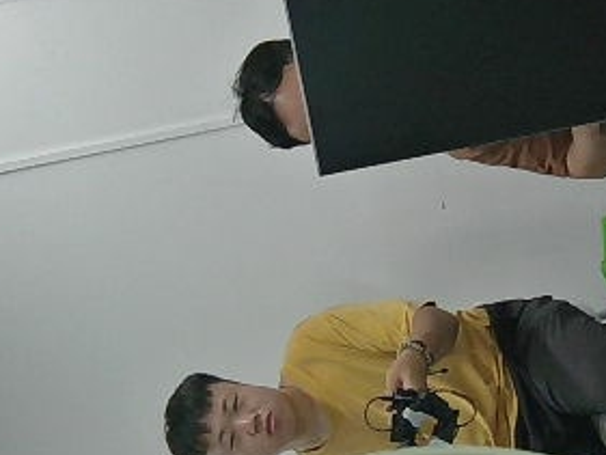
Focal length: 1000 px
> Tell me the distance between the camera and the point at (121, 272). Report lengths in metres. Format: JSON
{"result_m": 2.84}
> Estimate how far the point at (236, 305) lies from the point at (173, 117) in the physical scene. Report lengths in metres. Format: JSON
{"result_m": 0.57}
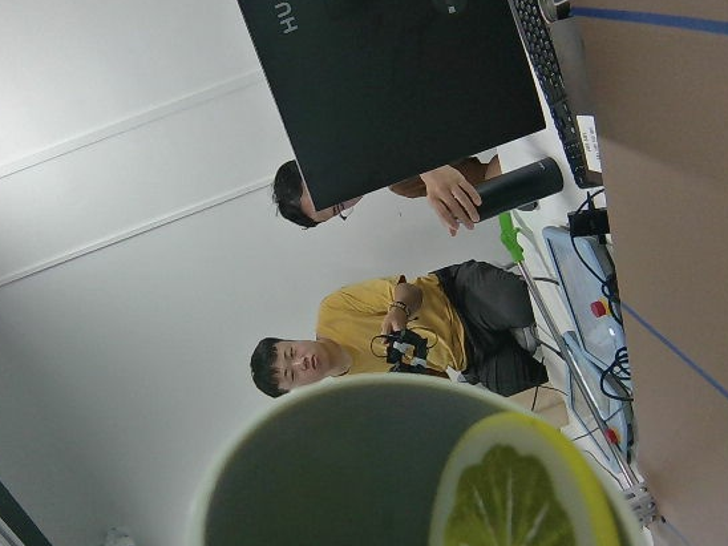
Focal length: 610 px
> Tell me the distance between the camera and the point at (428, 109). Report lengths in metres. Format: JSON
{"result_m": 0.77}
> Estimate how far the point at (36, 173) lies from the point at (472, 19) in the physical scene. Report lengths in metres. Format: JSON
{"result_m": 2.32}
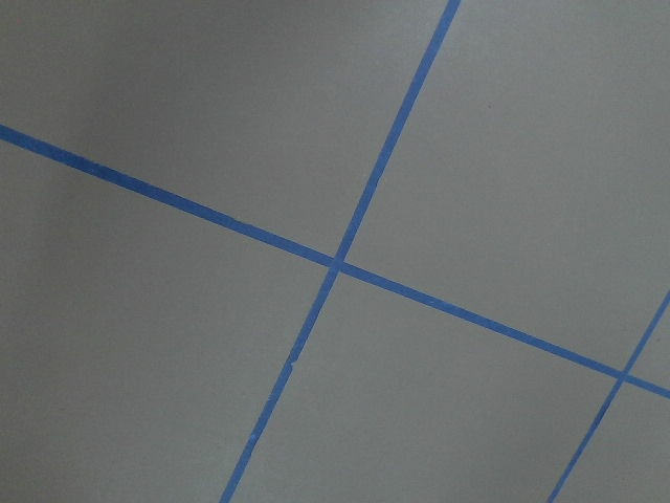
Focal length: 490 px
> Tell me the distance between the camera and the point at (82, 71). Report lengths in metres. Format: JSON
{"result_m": 0.35}
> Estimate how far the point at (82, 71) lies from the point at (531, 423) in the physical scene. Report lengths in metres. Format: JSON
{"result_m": 0.56}
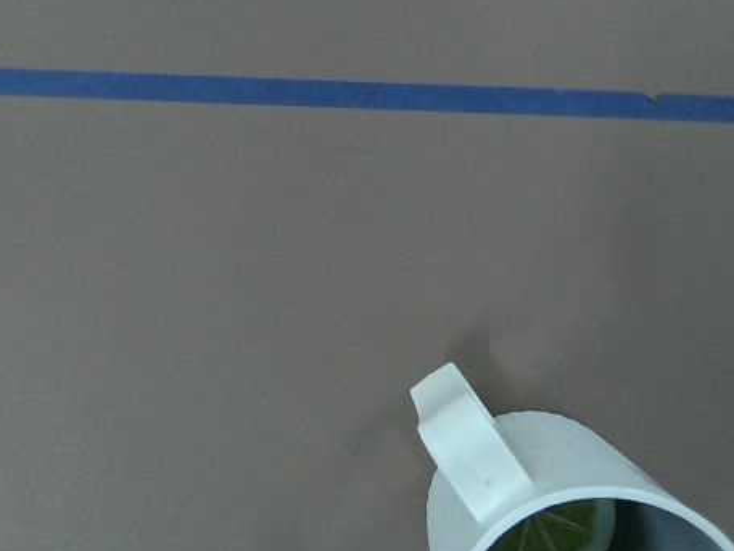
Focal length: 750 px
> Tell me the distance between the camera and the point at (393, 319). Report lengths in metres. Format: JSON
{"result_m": 0.28}
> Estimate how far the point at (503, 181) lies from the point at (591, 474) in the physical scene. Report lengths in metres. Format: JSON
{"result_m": 0.12}
